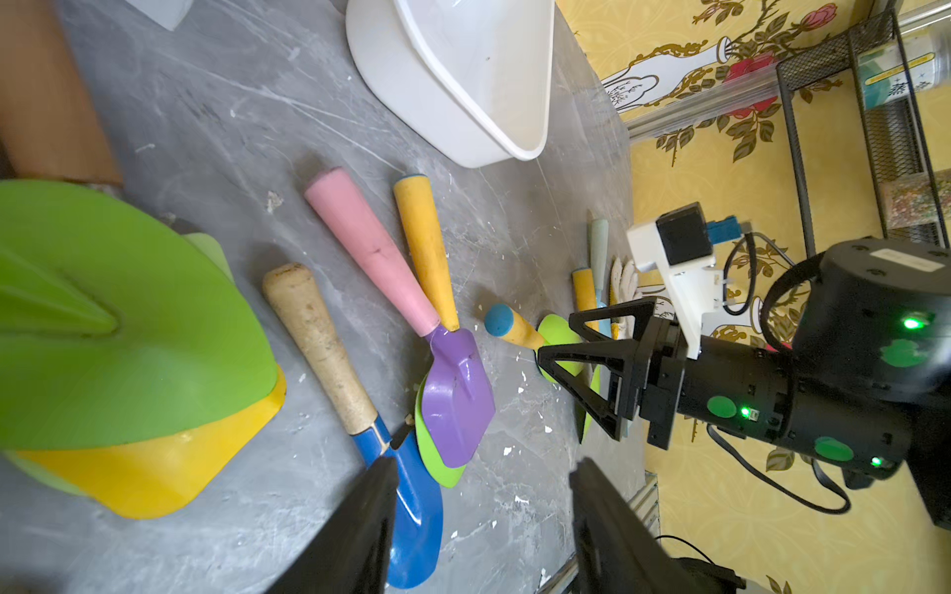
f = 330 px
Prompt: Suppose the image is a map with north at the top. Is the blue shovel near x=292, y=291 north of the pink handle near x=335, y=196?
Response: no

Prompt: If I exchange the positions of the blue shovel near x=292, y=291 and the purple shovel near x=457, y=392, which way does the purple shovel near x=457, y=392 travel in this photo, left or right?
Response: left

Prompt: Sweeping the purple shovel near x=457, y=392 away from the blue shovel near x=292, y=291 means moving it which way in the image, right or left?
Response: right

